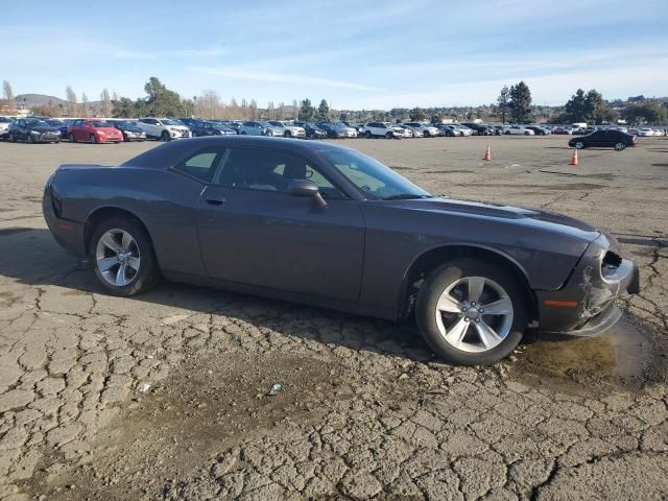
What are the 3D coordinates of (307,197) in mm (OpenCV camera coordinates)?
(-207, -411, 4207)

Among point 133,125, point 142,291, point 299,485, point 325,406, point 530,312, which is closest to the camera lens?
point 299,485

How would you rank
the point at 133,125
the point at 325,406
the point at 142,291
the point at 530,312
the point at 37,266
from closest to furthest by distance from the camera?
the point at 325,406
the point at 530,312
the point at 142,291
the point at 37,266
the point at 133,125

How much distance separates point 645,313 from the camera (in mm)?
4816

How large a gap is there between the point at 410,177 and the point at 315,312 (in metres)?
12.2

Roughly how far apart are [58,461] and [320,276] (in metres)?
2.11

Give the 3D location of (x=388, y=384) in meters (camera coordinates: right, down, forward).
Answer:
(0.35, 0.87, 3.49)

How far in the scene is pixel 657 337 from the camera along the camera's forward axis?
4.31 m

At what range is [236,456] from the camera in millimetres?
2713

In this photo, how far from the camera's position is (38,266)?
592 cm

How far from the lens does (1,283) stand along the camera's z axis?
17.5ft

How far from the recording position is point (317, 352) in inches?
155

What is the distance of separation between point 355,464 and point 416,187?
2883 mm

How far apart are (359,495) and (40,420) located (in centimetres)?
182

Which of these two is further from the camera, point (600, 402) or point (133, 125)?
point (133, 125)

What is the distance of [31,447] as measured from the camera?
8.99ft

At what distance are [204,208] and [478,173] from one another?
14.9m

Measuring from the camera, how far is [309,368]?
368 centimetres

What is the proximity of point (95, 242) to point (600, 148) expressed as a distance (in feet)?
137

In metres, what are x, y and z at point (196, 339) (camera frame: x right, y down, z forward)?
(-1.05, 0.68, 4.12)

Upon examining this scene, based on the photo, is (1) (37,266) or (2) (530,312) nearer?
(2) (530,312)

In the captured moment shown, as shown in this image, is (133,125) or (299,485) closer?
(299,485)

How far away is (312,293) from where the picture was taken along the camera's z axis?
4.22 m
